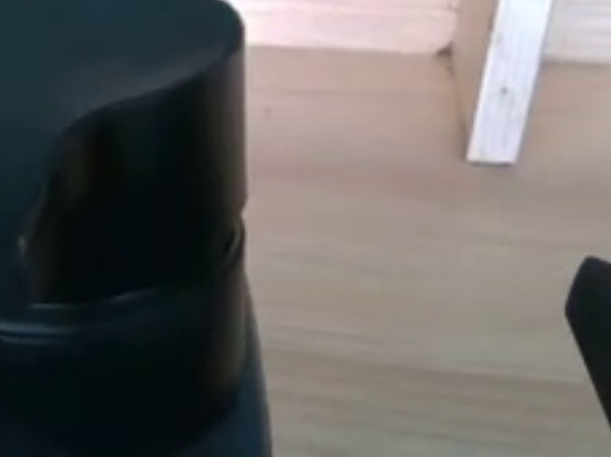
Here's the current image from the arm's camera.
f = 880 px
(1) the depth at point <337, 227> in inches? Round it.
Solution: 12
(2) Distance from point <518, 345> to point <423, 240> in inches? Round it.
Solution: 2
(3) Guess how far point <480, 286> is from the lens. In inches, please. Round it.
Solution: 11
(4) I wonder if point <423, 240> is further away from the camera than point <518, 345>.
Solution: yes
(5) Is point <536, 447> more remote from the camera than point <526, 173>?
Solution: no
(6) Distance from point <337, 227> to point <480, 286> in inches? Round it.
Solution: 2
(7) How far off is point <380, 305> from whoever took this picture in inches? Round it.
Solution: 11
